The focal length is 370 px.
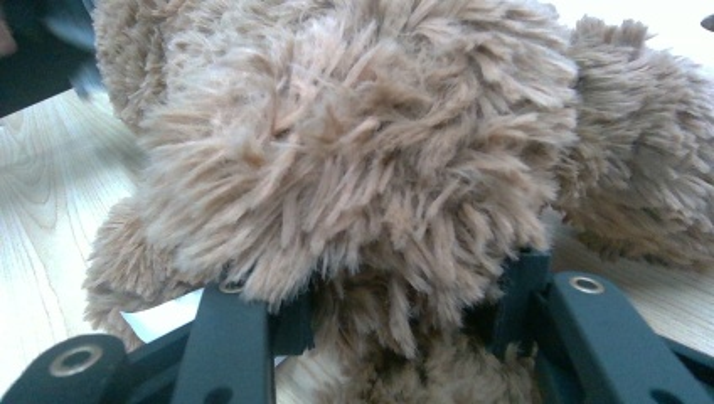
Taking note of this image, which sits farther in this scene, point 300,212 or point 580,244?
point 580,244

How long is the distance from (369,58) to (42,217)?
0.28 metres

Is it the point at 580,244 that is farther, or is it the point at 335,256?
the point at 580,244

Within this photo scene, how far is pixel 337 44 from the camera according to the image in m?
0.07

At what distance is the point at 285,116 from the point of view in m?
0.07

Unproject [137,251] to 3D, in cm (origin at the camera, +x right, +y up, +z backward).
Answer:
(-5.9, -1.4, -9.8)

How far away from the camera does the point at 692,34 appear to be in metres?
0.26

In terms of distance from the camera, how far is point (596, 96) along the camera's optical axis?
0.10 metres

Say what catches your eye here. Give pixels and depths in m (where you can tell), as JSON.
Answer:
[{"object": "white tag", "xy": [164, 317]}, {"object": "teddy bear", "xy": [354, 152], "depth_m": 0.069}]

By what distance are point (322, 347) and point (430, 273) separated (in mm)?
30

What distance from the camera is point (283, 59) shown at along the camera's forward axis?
76 mm

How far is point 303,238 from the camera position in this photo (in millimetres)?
70

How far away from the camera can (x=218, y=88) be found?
79 millimetres

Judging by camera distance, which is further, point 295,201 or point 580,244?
point 580,244

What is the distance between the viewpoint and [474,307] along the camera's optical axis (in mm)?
81

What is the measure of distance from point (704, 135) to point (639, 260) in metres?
0.06

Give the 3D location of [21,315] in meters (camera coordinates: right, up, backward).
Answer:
(-0.166, -0.057, -0.181)

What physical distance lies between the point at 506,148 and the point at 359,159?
29 millimetres
